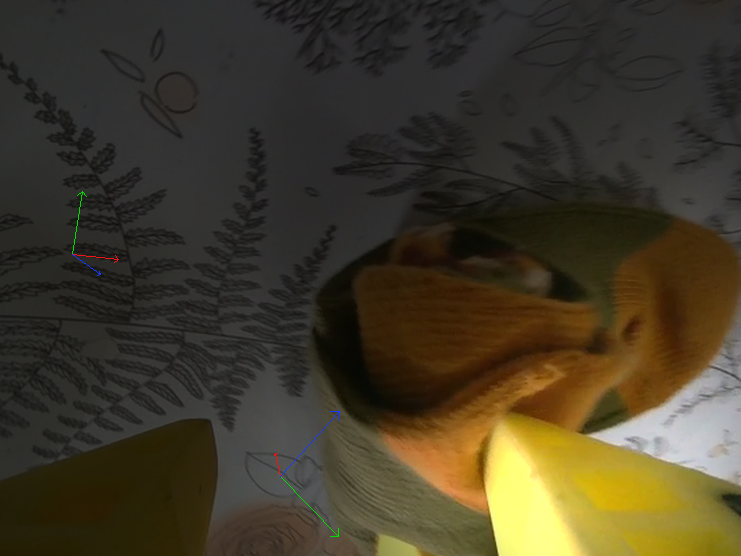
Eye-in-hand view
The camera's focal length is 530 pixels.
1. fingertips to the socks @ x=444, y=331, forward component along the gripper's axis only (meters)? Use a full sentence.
Counting only the direction the gripper points, the socks @ x=444, y=331 are ahead of the jaw tips by 0.009 metres.
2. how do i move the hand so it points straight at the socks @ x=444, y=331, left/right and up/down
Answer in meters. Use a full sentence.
The horizontal and vertical correction to target the socks @ x=444, y=331 is 0.017 metres to the right and 0.018 metres up.
